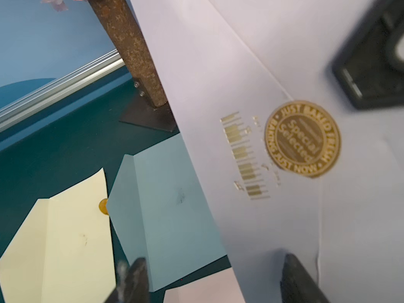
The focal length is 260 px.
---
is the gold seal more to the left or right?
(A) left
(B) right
(B)
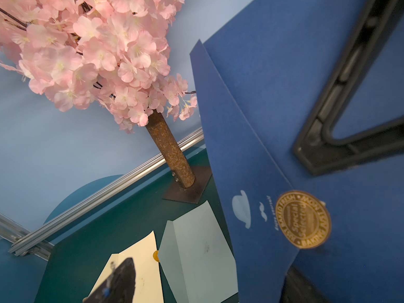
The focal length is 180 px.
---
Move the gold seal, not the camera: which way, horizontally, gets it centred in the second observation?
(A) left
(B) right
(A)
